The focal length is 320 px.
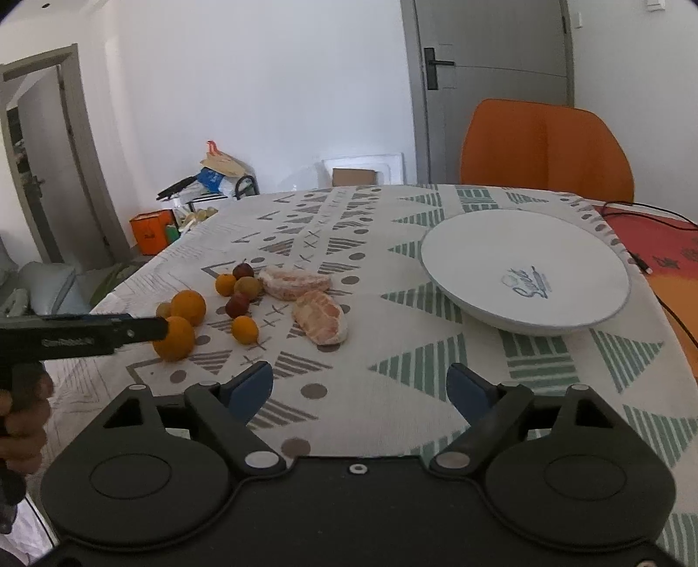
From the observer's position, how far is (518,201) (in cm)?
46.6

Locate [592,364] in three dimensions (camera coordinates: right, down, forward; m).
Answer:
(0.183, 0.060, 0.203)

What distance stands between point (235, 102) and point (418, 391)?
6.739 ft

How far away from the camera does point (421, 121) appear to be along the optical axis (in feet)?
5.058

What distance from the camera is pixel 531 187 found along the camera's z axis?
2.322 feet

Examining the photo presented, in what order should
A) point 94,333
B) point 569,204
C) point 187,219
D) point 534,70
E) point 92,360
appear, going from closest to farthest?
point 94,333 → point 92,360 → point 569,204 → point 534,70 → point 187,219

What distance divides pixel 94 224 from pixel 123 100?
110.1 cm

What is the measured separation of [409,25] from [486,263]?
5.260 feet

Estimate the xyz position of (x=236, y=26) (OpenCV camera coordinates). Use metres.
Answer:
(-0.729, -1.560, 1.366)

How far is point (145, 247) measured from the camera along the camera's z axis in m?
2.312

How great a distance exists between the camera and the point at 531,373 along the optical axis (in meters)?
0.211

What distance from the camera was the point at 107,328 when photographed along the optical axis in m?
0.164

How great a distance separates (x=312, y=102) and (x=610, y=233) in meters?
1.706

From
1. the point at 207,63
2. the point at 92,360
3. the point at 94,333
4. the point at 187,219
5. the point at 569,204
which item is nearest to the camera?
the point at 94,333

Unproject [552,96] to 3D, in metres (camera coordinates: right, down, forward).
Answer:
(1.009, -1.004, 1.260)

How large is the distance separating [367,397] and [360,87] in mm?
1725

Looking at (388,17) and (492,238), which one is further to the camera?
(388,17)

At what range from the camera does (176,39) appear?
1428 mm

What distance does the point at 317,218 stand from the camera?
0.487 meters

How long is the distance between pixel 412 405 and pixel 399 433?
0.023m

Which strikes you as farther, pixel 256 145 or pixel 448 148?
pixel 256 145

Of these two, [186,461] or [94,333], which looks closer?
[186,461]

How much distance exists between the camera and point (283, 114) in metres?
1.671
